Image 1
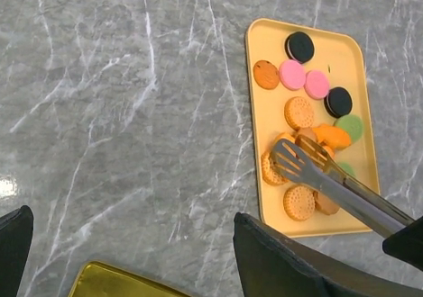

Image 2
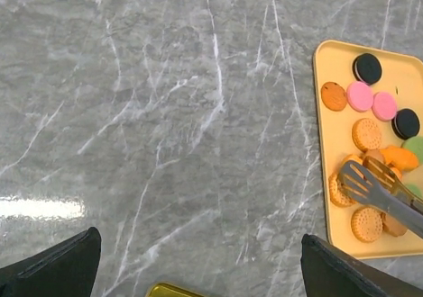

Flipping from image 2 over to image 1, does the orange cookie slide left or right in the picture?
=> Left
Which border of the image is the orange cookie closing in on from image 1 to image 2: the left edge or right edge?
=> Right edge
